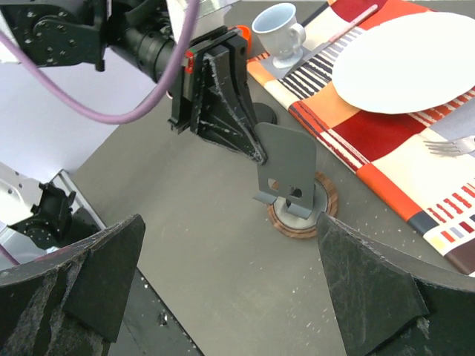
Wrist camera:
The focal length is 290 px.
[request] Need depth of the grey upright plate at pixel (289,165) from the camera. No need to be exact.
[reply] 295 millimetres
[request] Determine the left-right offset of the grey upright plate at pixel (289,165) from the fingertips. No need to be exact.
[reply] right 56 millimetres
